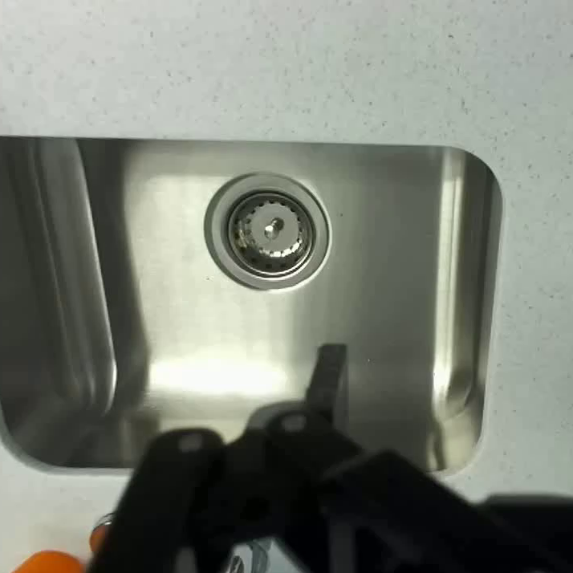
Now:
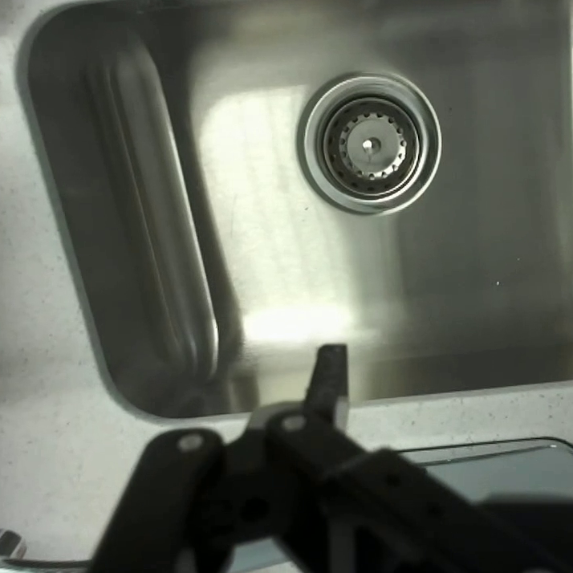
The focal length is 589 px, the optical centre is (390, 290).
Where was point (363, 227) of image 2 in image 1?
[256, 300]
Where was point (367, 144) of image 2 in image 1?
[268, 228]
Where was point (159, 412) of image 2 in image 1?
[48, 459]
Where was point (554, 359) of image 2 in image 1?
[400, 437]
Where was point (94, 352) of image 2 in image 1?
out of view
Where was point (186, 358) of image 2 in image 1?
[84, 399]
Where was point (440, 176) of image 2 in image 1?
[327, 268]
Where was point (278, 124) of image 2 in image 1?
[190, 205]
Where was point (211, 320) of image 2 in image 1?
[112, 364]
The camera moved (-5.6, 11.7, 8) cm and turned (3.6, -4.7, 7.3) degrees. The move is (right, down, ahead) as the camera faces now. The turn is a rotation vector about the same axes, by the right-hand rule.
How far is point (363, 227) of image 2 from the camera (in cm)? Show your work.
Same point in image 1: (256, 300)
Lens distortion: small
With the camera's turn undone = (256, 300) rotated by (-3.6, 4.7, -7.3) degrees = (310, 350)
Shift in y = 350 - 227 = 123 px
Pixels from centre = 350 - 290 = 60 px
Depth = (focal length * move down - pixels from centre * move ahead) / shift = (589 * 11.7 - 60 * 8) / 123 = (6891.3 - 480) / 123 = 6411.3 / 123 = 52.1 cm
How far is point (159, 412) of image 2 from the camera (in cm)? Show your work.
Same point in image 1: (48, 459)
Lens distortion: small
With the camera's turn undone = (48, 459) rotated by (-3.6, 4.7, -7.3) degrees = (129, 530)
Shift in y = 530 - 412 = 118 px
Pixels from centre = 530 - 290 = 240 px
Depth = (focal length * move down - pixels from centre * move ahead) / shift = (589 * 11.7 - 240 * 8) / 118 = (6891.3 - 1920) / 118 = 4971.3 / 118 = 42.1 cm
